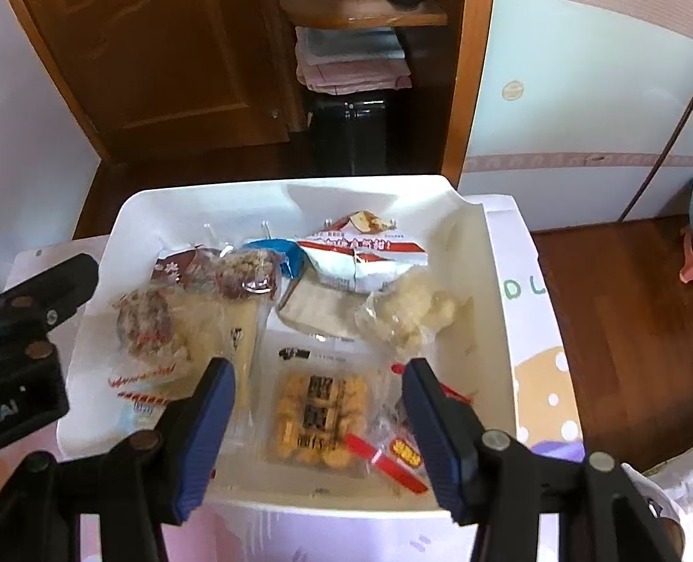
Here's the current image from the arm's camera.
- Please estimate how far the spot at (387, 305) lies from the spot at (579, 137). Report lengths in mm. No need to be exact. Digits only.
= 856
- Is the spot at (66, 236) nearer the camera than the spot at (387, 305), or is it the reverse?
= spot at (387, 305)
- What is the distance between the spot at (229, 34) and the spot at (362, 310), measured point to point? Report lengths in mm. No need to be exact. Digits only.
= 1131
